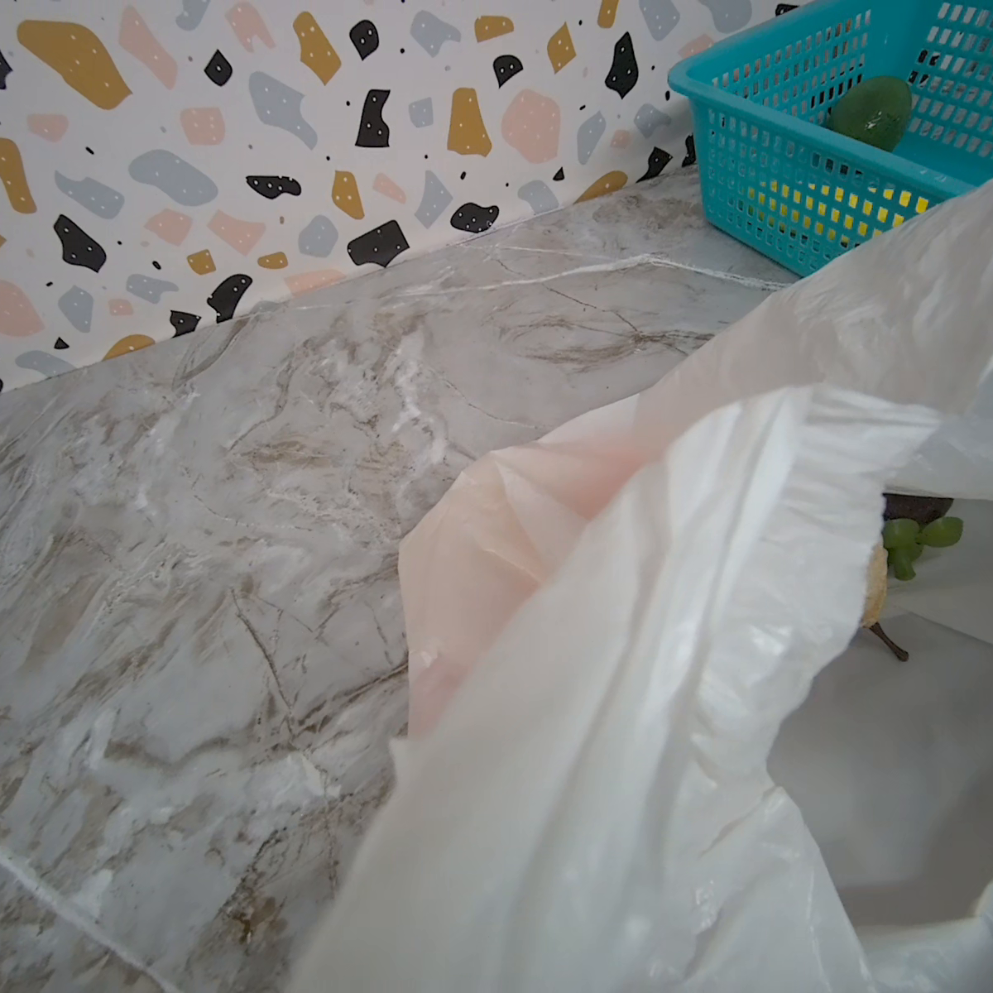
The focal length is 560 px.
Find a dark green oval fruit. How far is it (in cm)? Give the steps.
Pixel: (869, 115)
Endpoints: (843, 96), (908, 121)
Size in pixels = √((908 − 843)² + (121 − 96)²) = 70 px
Physical size ≈ 5.4 cm
Distance = focal length × physical size ÷ size in pixels = 560 × 5.4 ÷ 70 = 43.2 cm
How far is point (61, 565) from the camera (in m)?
0.38
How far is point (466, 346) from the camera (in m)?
0.44
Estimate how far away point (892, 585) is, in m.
0.28
